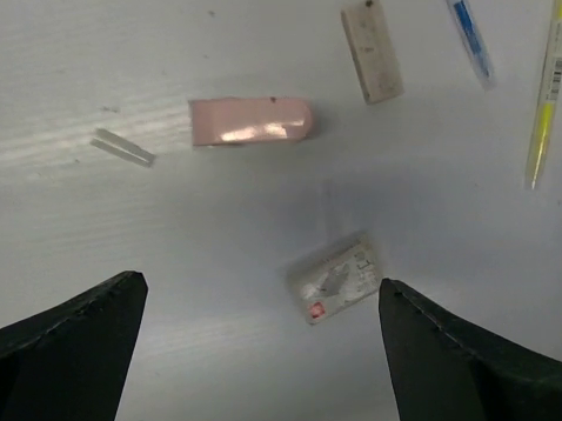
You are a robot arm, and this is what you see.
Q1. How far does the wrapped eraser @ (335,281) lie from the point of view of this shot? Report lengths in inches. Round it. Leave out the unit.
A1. 11

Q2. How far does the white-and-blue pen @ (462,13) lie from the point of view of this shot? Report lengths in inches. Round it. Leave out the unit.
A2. 10

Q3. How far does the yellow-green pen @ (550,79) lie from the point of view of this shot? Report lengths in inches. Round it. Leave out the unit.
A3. 11

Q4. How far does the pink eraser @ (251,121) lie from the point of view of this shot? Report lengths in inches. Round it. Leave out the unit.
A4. 9

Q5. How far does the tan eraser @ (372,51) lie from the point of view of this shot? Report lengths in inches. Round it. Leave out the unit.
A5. 10

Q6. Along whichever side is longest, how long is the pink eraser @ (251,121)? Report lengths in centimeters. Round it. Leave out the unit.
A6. 6

